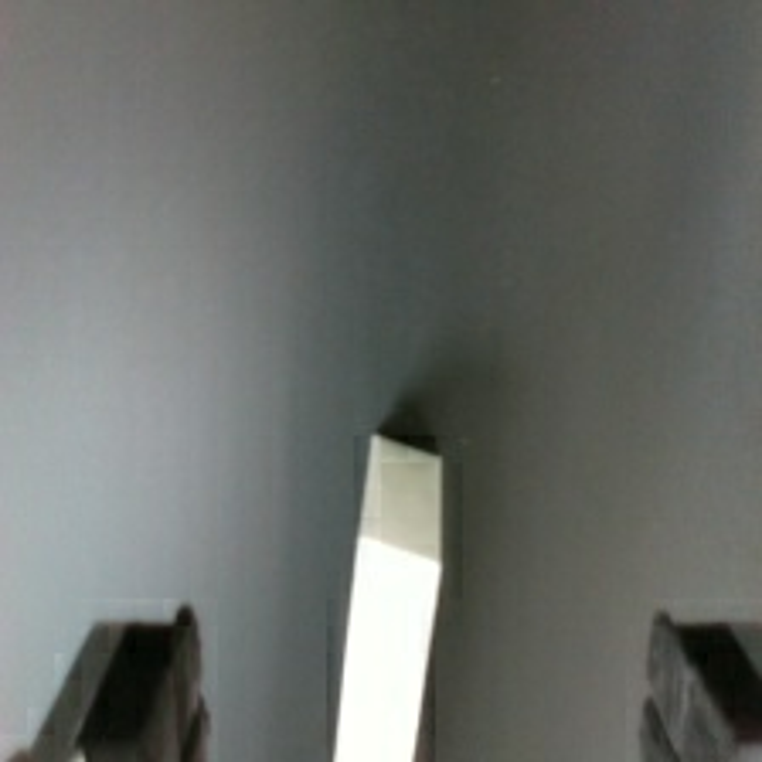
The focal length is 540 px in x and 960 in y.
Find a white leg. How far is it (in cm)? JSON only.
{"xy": [399, 597], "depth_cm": 13.1}
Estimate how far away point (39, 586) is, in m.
0.183
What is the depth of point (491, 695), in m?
0.178
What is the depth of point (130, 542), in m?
0.176
